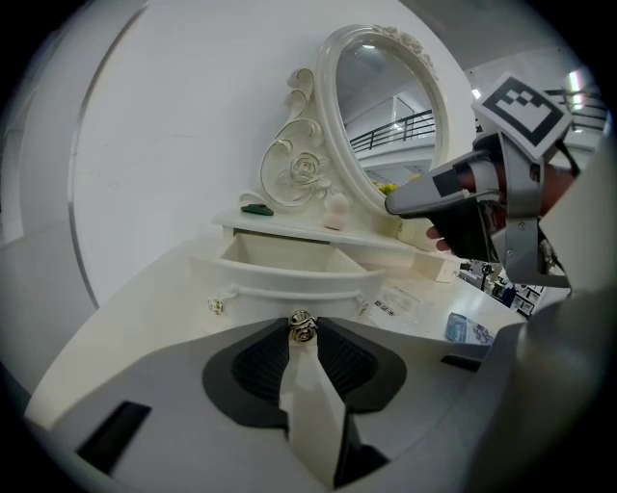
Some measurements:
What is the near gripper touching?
A metallic drawer knob
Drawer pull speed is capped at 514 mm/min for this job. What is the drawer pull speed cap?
514 mm/min
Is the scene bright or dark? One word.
Bright
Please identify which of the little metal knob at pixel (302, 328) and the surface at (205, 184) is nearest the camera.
The little metal knob at pixel (302, 328).
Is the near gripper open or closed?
The gripper is closed around a knob.
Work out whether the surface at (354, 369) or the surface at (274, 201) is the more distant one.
The surface at (274, 201).
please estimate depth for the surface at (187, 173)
Roughly 28.8 centimeters.
